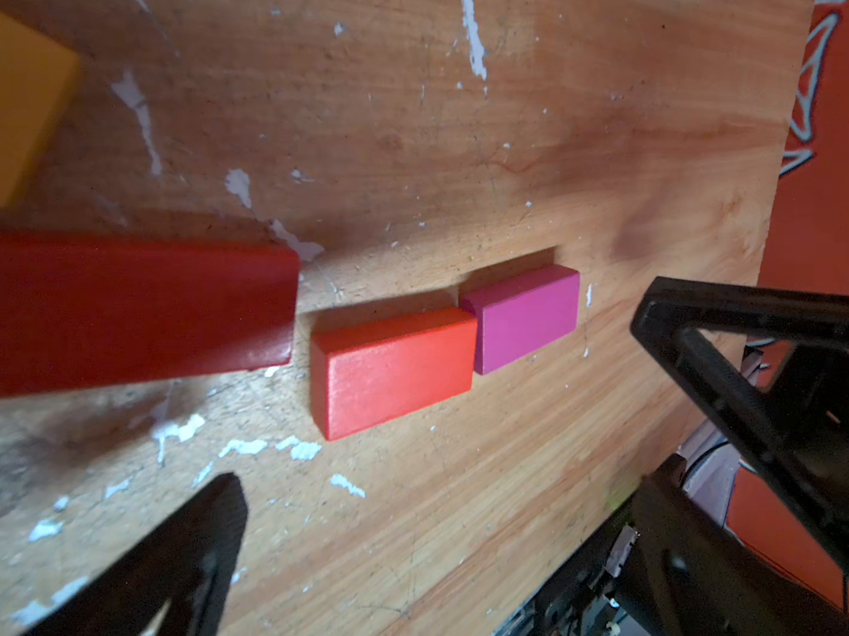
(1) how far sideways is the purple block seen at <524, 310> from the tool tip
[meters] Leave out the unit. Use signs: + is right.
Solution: 0.035
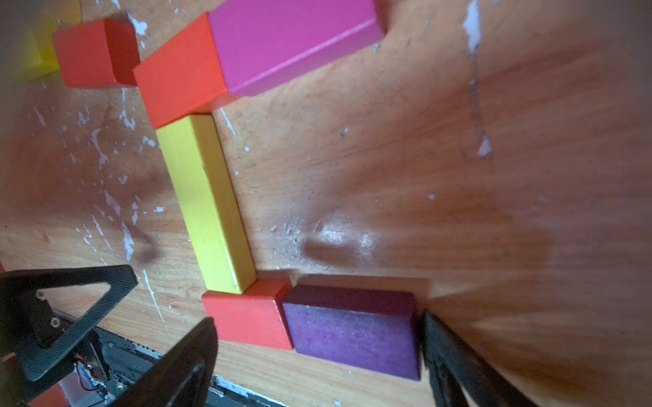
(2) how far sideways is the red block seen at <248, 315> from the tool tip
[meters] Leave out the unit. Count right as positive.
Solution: -0.039
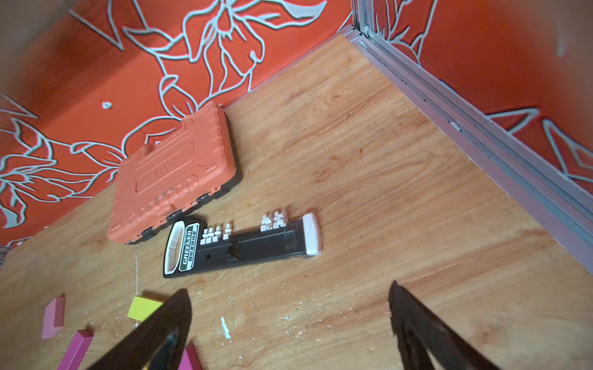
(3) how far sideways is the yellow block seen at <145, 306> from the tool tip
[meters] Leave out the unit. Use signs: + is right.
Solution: -0.234
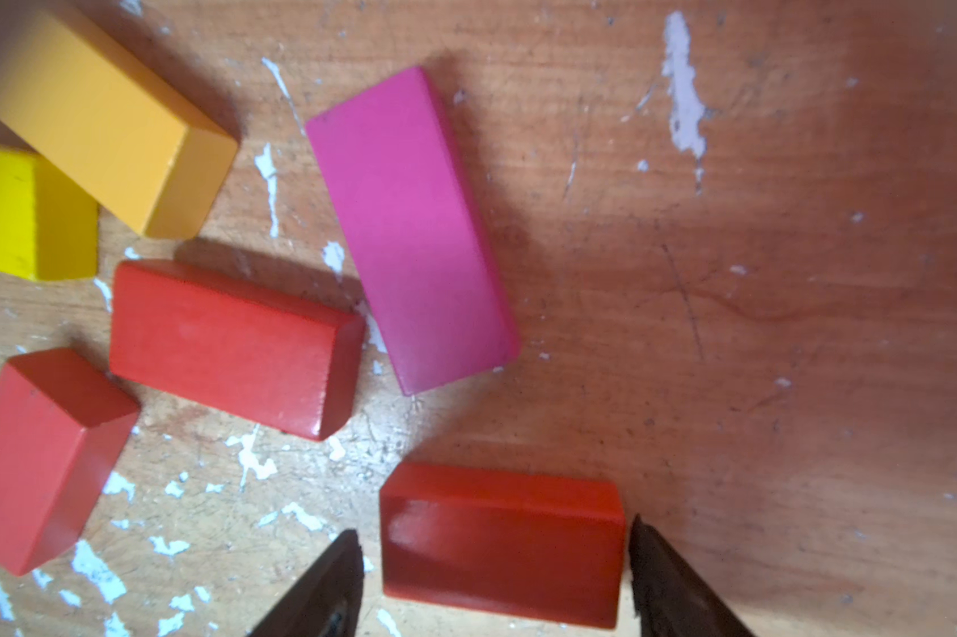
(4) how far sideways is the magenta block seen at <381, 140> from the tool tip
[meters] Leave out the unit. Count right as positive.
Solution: -0.025
